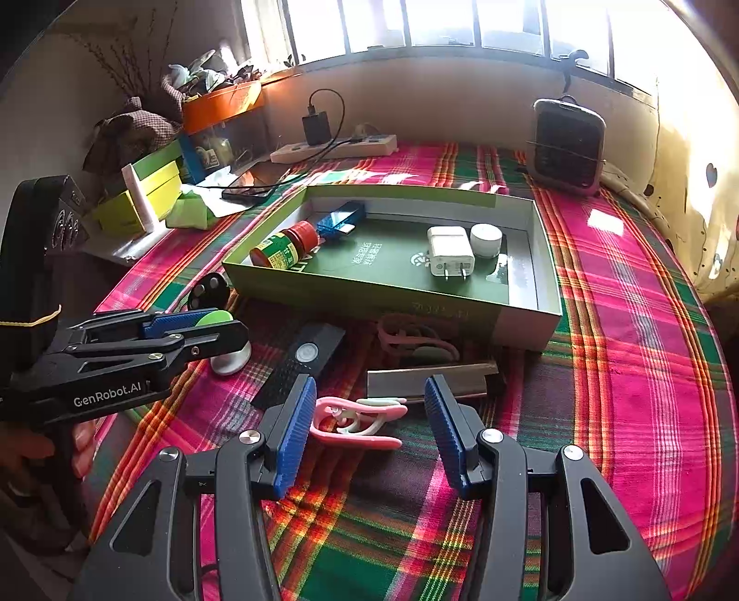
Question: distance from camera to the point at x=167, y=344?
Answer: 113 millimetres

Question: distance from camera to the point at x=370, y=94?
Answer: 482 millimetres

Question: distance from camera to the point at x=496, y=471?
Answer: 61 millimetres

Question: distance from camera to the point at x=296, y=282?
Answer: 188 millimetres

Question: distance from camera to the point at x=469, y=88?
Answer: 402 millimetres

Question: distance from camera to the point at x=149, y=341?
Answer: 109 millimetres

